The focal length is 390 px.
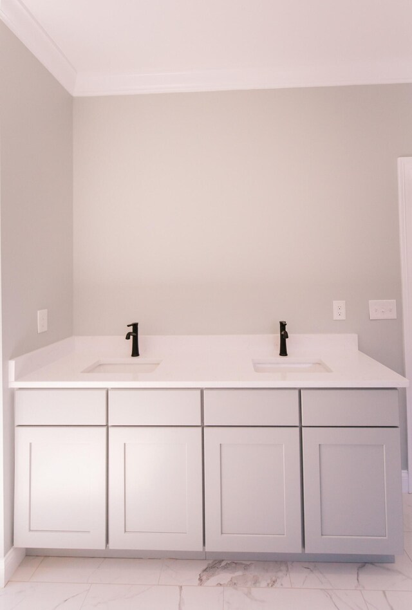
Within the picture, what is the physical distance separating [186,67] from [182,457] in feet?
6.90

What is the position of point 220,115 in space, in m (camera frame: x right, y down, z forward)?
(0.09, -1.13, 2.32)

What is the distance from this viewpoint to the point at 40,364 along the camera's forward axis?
197 centimetres

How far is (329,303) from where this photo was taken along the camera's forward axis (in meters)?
2.30

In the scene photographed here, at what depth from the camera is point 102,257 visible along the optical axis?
237 cm

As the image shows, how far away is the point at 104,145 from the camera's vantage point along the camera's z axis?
236 centimetres

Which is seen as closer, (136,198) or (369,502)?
(369,502)

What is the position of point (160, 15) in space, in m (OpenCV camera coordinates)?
(-0.21, -1.35, 1.82)

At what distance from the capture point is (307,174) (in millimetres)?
2301

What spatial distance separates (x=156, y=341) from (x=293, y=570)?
1.32 metres

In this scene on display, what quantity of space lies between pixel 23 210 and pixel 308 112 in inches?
66.1

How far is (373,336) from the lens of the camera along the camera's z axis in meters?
2.30

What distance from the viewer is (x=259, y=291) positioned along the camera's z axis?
91.4 inches

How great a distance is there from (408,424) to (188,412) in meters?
1.41

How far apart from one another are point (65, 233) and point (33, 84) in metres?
0.75

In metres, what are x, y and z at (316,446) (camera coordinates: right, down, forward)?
(0.48, 0.61, 1.69)

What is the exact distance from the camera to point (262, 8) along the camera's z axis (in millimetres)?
1781

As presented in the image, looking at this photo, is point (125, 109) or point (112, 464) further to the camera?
point (125, 109)

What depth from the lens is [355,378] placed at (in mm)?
1707

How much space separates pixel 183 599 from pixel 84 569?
493 mm

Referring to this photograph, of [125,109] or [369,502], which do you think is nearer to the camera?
[369,502]
